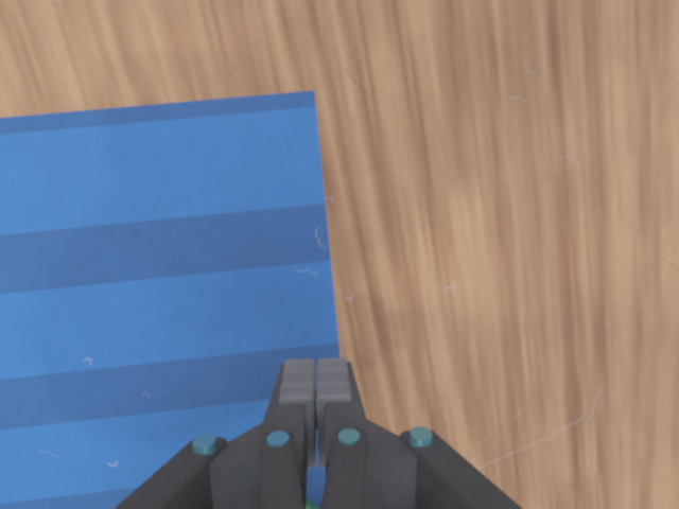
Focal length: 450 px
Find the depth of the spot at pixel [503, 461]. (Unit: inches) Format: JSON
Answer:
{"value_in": 8.2}
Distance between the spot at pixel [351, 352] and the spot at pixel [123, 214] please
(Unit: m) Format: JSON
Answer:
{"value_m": 0.105}
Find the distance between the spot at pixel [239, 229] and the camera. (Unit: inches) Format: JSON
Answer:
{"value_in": 6.9}
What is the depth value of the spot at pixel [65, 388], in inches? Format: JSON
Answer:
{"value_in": 7.3}
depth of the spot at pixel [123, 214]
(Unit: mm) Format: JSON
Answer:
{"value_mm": 170}
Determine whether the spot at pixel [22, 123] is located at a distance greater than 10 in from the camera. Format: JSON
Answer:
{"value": false}
